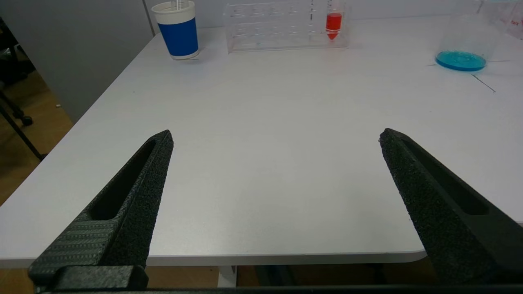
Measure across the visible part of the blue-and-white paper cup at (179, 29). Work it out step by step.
Real size ≈ 6.6 cm
Edges: (161, 31), (196, 28)
Size in pixels = sqrt((196 - 161)^2 + (31 - 28)^2) = 35 px
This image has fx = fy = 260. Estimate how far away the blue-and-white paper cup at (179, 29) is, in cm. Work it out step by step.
Depth = focal length * real size / size in pixels = 260 * 6.6 / 35 = 49.0 cm
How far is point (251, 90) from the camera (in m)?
0.430
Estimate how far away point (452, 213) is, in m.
0.076
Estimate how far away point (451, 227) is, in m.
0.076
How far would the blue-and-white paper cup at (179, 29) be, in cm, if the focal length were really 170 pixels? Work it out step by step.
Depth = focal length * real size / size in pixels = 170 * 6.6 / 35 = 32.1 cm
